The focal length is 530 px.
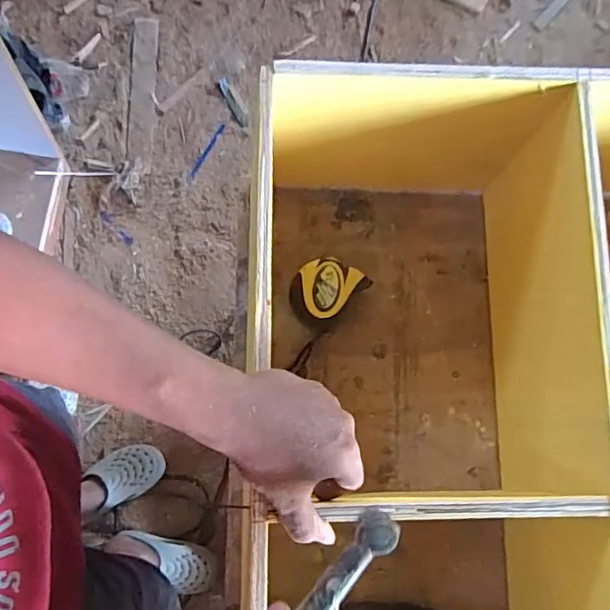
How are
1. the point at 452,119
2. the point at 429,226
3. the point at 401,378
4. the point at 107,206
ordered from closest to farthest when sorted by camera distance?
1. the point at 452,119
2. the point at 401,378
3. the point at 429,226
4. the point at 107,206

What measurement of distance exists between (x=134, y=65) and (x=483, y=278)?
57.23 inches

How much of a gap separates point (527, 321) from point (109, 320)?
0.461 m

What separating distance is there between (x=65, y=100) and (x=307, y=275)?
4.595ft

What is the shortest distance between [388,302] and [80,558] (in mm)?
468

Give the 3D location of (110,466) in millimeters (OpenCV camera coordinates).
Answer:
(-506, 425, 1296)

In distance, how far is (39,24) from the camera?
69.43 inches

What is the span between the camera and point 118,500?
1.260m

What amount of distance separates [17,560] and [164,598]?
49.7cm

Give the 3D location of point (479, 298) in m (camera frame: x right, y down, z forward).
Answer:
(0.215, -0.001, 0.707)

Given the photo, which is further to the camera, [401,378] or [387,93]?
[401,378]

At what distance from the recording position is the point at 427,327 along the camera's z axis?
685 millimetres

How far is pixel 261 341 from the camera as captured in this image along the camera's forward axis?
0.455 meters

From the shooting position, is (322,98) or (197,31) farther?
(197,31)

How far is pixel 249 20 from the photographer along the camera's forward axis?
188.9 centimetres

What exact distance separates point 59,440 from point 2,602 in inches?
10.43

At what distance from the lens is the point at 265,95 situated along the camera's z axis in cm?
51.6

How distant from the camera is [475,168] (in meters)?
0.702

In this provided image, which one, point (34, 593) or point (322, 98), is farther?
point (322, 98)

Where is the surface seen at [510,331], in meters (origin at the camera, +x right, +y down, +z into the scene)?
(0.231, 0.037, 0.639)

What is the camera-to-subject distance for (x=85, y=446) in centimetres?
136.2

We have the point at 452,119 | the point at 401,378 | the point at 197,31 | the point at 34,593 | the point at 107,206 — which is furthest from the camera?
the point at 197,31

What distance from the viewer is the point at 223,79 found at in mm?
1706
